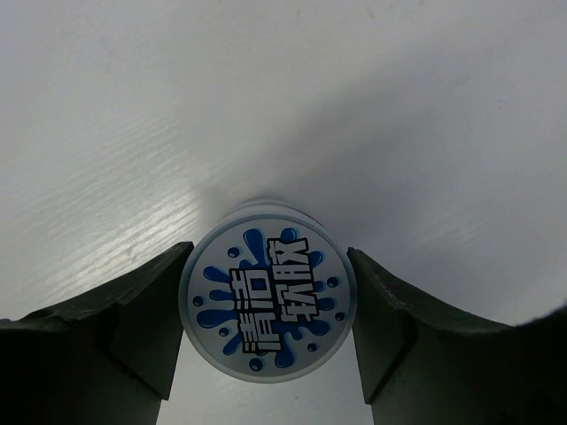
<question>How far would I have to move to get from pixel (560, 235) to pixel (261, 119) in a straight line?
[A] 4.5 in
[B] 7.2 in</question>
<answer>B</answer>
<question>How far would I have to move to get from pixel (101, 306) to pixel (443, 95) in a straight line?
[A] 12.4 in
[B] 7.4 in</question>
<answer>B</answer>
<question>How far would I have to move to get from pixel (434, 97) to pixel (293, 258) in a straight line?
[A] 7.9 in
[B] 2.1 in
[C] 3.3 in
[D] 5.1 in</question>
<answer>D</answer>
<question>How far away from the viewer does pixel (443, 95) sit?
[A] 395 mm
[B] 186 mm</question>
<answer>B</answer>
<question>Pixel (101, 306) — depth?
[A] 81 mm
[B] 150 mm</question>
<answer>A</answer>
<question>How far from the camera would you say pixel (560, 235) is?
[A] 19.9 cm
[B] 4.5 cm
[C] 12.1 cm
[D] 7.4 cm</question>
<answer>A</answer>
